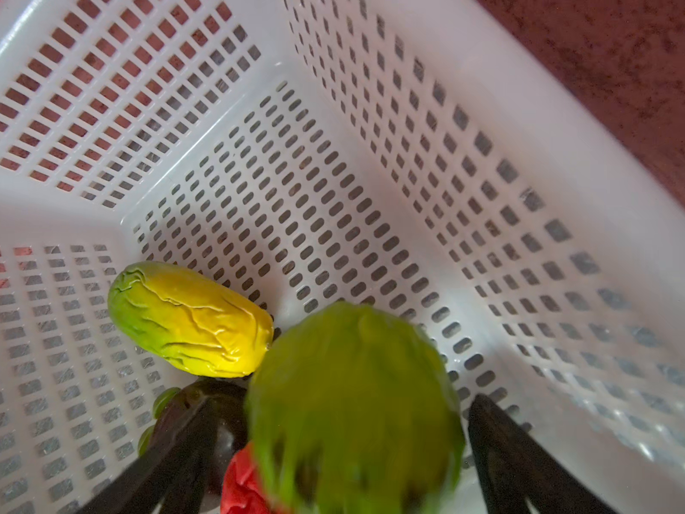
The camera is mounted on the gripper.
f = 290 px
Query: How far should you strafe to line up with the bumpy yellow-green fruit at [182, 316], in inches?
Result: left by 3 inches
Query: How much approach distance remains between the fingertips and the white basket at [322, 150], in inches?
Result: 5 inches
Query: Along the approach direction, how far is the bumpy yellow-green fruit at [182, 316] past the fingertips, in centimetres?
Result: 6 centimetres
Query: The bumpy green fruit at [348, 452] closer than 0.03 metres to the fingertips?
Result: yes
